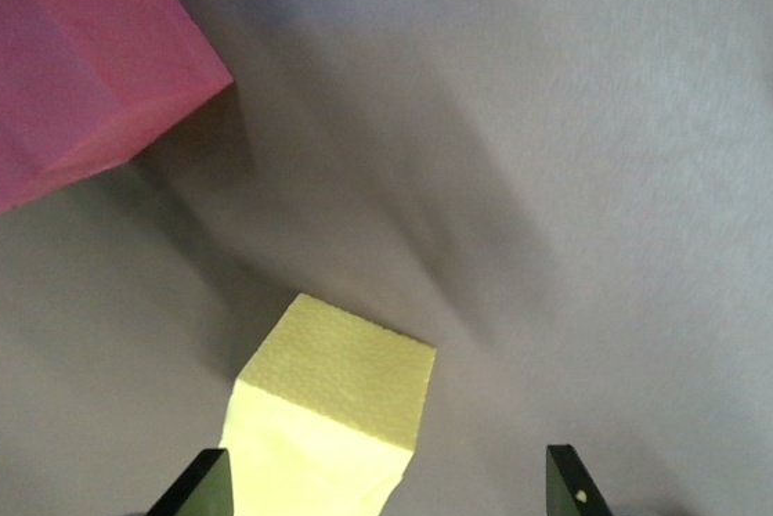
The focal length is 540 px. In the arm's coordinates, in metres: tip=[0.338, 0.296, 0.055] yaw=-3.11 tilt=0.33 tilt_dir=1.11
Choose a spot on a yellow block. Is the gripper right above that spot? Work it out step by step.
Yellow block: at (328, 397)
Where the gripper would land: (396, 430)
Offset right in the image ≈ -0.023 m
Offset up in the image ≈ 0.010 m
Image right, in the arm's axes = (cos(yaw), sin(yaw)) = (cos(-3.11), sin(-3.11)) = (-1.000, -0.032)
Image up, in the arm's axes = (-sin(yaw), cos(yaw)) = (0.032, -1.000)
Move = offset right * image right + offset up * image up = -0.023 * (-1.000, -0.032) + 0.010 * (0.032, -1.000) = (0.023, -0.009) m
Goal = tip + move = (0.338, 0.296) + (0.023, -0.009) = (0.361, 0.287) m
Length of the move = sqrt(0.023^2 + (-0.009)^2) = 0.025 m
Lined up (within 0.02 m)? 0.025 >= 0.02, so no
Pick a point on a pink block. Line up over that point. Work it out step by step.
Pink block: at (94, 58)
Where the gripper would land: (396, 430)
Offset right in the image ≈ -0.070 m
Offset up in the image ≈ 0.114 m
Image right, in the arm's axes = (cos(yaw), sin(yaw)) = (cos(-3.11), sin(-3.11)) = (-1.000, -0.032)
Image up, in the arm's axes = (-sin(yaw), cos(yaw)) = (0.032, -1.000)
Move = offset right * image right + offset up * image up = -0.070 * (-1.000, -0.032) + 0.114 * (0.032, -1.000) = (0.074, -0.112) m
Goal = tip + move = (0.338, 0.296) + (0.074, -0.112) = (0.412, 0.184) m
Length of the move = sqrt(0.074^2 + (-0.112)^2) = 0.134 m
Already lined up (within 0.02 m)? 0.134 >= 0.02, so no
